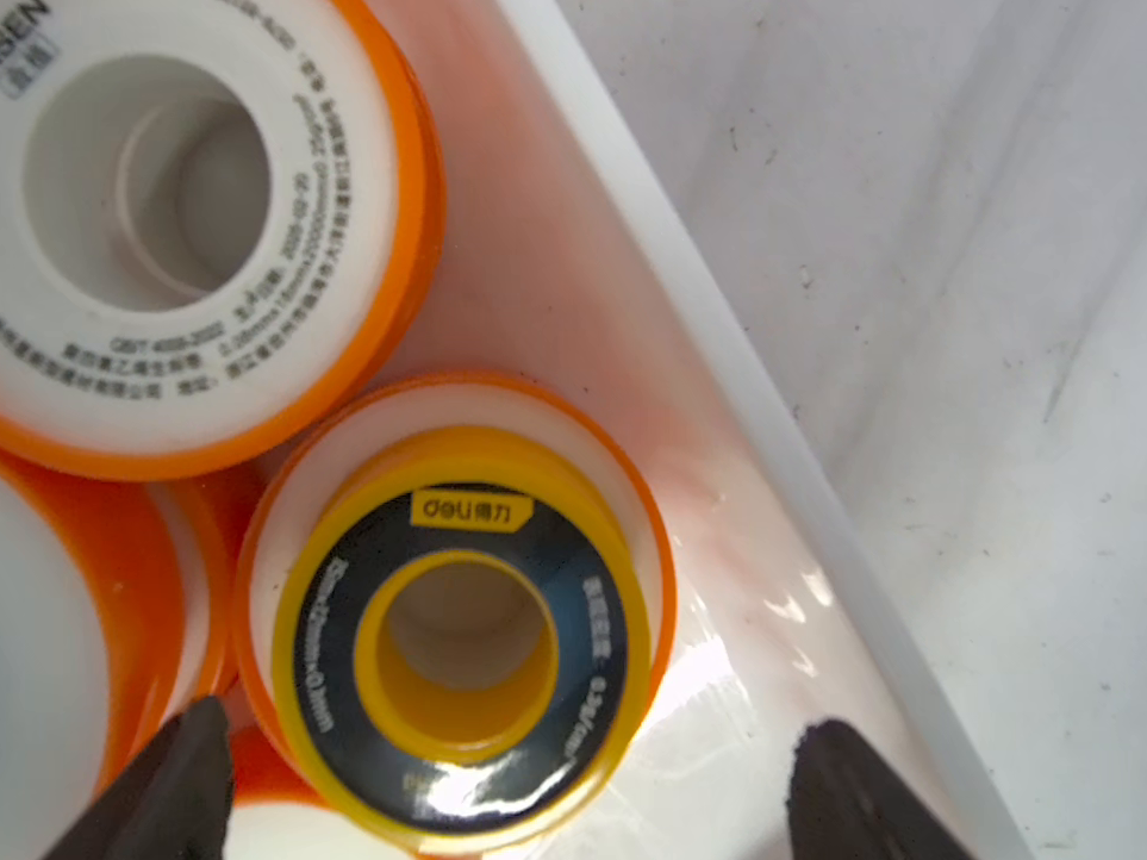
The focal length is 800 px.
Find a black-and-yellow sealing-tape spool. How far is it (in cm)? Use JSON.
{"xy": [435, 533], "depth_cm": 11.5}
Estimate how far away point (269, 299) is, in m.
0.103
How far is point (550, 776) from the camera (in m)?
0.117
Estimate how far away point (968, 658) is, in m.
0.167
